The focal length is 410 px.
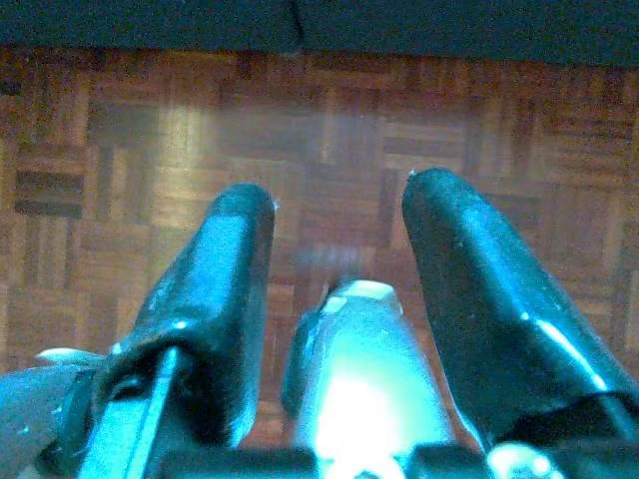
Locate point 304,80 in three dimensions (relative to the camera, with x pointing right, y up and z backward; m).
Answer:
(-0.019, 0.256, -0.666)

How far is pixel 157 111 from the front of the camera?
678 mm

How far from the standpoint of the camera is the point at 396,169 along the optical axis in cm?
67.1

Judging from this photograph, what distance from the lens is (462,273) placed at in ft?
0.215

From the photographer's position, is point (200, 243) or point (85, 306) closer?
point (200, 243)

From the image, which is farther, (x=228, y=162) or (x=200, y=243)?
(x=228, y=162)

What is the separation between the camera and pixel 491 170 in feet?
2.196

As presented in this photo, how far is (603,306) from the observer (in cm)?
67.2

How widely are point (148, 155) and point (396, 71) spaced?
44.2cm

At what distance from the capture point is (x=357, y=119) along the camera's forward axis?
0.669m

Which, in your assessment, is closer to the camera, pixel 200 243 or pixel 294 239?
pixel 200 243

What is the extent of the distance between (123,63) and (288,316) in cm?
51.2

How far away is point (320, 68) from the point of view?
0.664m

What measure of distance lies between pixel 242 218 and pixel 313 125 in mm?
625

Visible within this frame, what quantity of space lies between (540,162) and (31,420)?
736 millimetres

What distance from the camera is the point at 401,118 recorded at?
2.187 ft

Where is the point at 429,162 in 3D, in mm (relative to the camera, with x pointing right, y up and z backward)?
(192, 120, -670)

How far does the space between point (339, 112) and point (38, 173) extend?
52.8 centimetres

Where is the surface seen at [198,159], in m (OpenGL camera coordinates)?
(-0.198, 0.127, -0.680)

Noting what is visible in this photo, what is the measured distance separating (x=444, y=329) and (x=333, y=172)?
2.009 ft

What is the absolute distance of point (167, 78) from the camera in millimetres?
674
